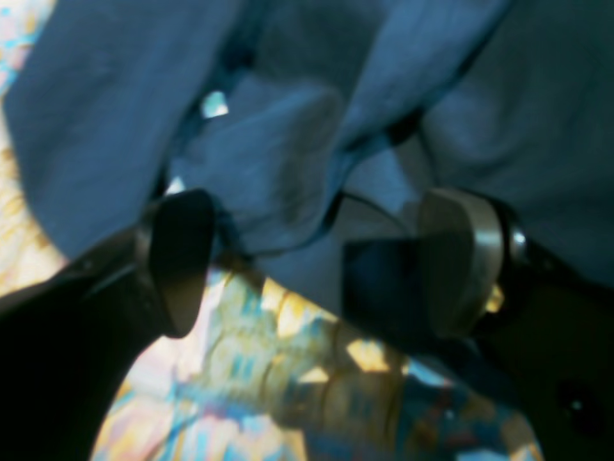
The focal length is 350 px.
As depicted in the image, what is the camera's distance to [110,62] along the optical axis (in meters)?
0.137

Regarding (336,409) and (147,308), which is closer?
(147,308)

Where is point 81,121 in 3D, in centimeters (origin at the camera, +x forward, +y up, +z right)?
(13.9, 4.2, -8.7)

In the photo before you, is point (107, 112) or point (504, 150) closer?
point (504, 150)

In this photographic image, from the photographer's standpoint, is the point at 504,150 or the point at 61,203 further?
the point at 61,203

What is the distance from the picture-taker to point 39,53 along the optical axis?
0.139 metres

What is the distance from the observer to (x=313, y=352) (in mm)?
149

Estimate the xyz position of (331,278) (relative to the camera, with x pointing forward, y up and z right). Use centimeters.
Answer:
(12.5, -1.7, 0.9)

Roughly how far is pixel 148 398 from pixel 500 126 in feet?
0.612

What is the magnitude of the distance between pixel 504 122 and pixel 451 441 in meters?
0.122

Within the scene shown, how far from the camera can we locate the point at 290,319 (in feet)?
0.500

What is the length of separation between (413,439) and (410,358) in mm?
34

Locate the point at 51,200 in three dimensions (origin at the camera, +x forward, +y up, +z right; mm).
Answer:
(142, 12, -100)

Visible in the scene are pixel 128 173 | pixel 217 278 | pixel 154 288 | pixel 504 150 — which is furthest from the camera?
pixel 217 278

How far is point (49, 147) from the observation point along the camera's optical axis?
14.1 centimetres

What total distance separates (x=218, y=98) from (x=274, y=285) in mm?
81

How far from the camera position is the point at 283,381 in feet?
0.496

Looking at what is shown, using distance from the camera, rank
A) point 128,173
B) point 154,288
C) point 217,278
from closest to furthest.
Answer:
point 154,288 < point 128,173 < point 217,278

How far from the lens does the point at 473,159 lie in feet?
0.370

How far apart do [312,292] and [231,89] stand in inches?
3.39

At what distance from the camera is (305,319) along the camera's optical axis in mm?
151

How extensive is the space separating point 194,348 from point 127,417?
0.048 meters

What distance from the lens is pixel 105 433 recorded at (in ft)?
0.562
